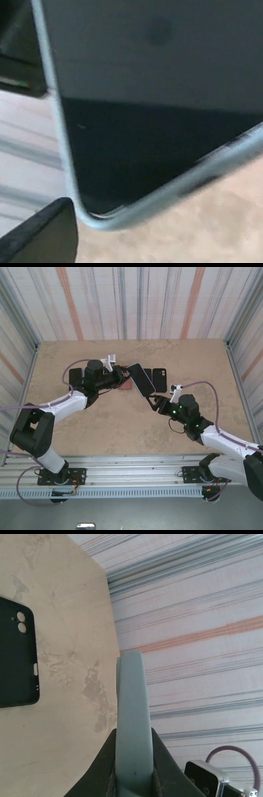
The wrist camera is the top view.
The camera depth at the dark screen near (158, 25) is 4.3 inches.
The camera is separated from pixel (123, 110) by 4.5 inches.
The z-distance from the camera to pixel (207, 119) is 3.7 inches.
The range from the camera to pixel (109, 194) is 4.4 inches.
The distance from the camera to pixel (62, 127) is 5.1 inches.
The camera depth at pixel (262, 78) is 3.3 inches.
Comparing pixel (233, 241) and pixel (29, 121), the smaller distance from the camera belongs to pixel (233, 241).
